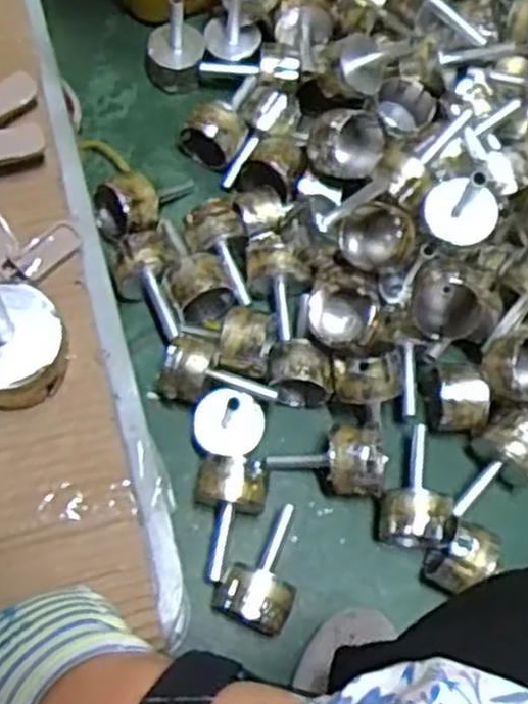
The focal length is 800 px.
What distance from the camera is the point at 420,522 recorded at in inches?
27.54

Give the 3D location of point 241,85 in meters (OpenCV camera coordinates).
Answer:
(-0.025, -0.291, 0.869)

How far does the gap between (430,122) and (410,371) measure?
0.803 feet

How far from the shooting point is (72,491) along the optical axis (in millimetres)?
439

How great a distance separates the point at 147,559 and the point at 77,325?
141 millimetres

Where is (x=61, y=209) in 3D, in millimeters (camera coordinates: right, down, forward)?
(-127, -89, 493)

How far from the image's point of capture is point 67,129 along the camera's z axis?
0.53 meters

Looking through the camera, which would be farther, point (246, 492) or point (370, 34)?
point (370, 34)

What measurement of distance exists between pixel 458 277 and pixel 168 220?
294mm

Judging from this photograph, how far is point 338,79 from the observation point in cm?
82.6

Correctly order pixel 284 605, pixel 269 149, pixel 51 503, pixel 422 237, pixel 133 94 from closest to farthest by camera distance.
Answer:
pixel 51 503 < pixel 284 605 < pixel 422 237 < pixel 269 149 < pixel 133 94

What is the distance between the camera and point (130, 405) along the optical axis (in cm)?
47.4

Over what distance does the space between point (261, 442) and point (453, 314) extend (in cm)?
21.2

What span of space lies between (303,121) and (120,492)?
0.52 meters

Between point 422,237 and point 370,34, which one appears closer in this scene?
point 422,237

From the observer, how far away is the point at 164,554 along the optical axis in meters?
0.44

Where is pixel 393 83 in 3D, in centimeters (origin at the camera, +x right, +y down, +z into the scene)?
(13.2, -27.5, 82.3)

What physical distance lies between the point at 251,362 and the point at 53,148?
30.1 centimetres

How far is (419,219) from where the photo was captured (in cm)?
73.3

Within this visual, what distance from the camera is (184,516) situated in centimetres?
72.7

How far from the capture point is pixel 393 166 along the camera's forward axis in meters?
0.74

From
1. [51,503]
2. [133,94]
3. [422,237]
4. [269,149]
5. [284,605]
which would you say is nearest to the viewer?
[51,503]

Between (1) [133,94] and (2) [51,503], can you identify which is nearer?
(2) [51,503]
